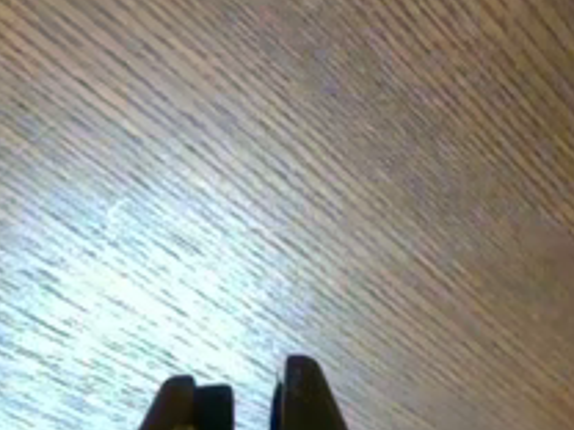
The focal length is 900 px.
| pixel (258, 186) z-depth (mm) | 164 |
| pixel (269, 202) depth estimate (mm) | 167 |
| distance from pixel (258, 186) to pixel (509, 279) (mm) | 63 |
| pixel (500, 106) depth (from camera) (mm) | 165 |
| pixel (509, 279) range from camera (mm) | 195 |
